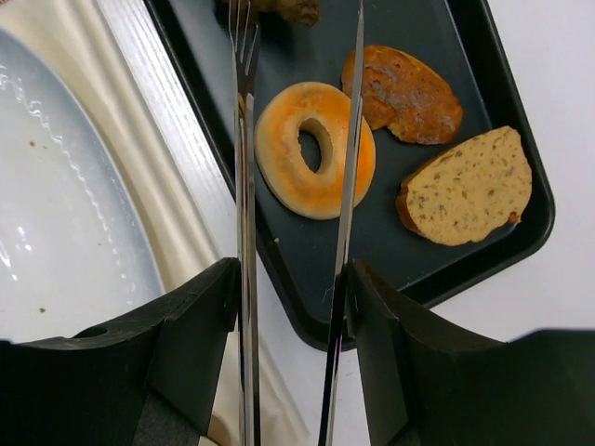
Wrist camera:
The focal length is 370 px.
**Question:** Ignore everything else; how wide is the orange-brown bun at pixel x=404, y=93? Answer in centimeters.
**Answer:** Around 5.4 cm.

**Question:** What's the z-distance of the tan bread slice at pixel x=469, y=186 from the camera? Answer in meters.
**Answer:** Around 0.286 m.

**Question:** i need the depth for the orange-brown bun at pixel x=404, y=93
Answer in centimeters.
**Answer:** Around 26.7 cm.

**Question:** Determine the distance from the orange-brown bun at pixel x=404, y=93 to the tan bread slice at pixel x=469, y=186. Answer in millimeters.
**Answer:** Around 89 mm.

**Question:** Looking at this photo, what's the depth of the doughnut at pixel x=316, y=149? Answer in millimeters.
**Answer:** Around 279 mm.

